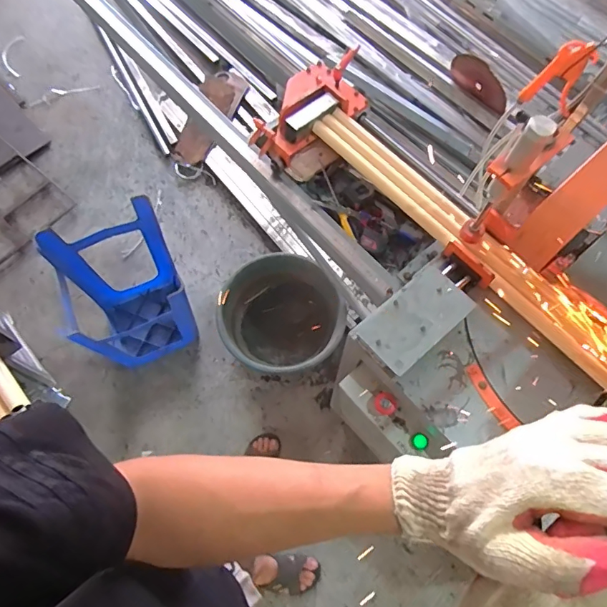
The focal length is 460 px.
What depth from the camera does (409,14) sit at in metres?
2.124

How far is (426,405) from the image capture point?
80.1 centimetres

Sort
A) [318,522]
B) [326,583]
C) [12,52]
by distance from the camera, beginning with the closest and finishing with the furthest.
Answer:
[318,522] → [326,583] → [12,52]

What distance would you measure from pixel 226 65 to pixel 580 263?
204.9cm

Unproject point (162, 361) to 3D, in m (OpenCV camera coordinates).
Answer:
(-0.496, 0.202, 1.629)

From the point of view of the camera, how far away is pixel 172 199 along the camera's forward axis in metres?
1.887

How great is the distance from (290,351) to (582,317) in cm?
94.1

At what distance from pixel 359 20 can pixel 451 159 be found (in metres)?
0.878

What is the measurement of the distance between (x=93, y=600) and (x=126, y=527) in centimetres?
6.3

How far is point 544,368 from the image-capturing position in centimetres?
81.0

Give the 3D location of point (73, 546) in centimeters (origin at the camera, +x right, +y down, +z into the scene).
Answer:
(-13.0, 13.8, 26.3)

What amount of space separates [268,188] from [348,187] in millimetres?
190

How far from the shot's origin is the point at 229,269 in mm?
1726

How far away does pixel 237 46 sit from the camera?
217.4 centimetres

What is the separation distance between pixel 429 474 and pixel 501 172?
54.6 cm

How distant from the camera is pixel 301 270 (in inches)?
61.95

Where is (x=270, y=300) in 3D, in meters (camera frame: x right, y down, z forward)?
(-0.114, -0.009, 1.593)

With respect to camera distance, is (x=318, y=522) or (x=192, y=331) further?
(x=192, y=331)

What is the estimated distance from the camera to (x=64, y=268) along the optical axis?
4.639 feet

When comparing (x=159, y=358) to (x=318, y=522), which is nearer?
(x=318, y=522)

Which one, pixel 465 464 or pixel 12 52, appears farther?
pixel 12 52

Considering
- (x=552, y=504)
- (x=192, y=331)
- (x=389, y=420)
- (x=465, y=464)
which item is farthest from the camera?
(x=192, y=331)

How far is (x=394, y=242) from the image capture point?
104.6 centimetres
